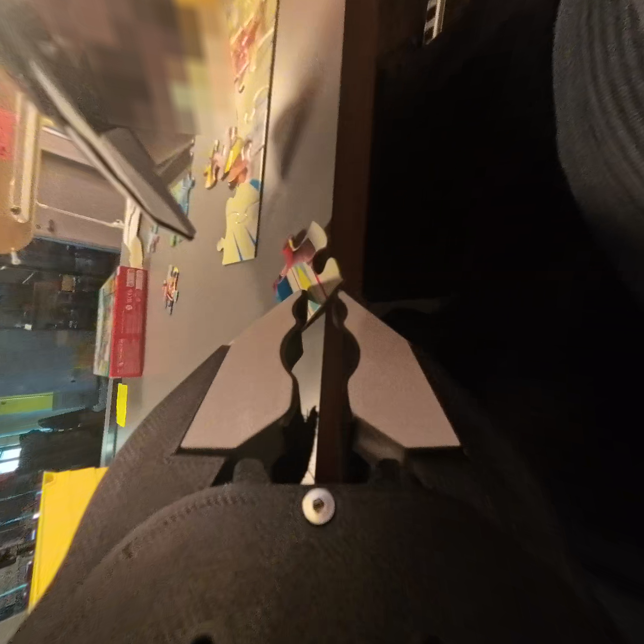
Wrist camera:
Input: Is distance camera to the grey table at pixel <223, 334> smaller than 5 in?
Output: no
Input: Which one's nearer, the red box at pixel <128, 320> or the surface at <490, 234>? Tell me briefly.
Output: The surface at <490, 234> is closest.
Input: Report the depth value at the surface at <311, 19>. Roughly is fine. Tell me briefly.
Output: I'd estimate 7 in.
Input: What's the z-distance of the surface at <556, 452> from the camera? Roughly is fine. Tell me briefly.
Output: The depth is 6 in.
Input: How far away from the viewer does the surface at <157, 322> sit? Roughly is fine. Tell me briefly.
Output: I'd say 16 in.
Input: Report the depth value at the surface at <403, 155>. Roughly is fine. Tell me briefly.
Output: Roughly 7 in.
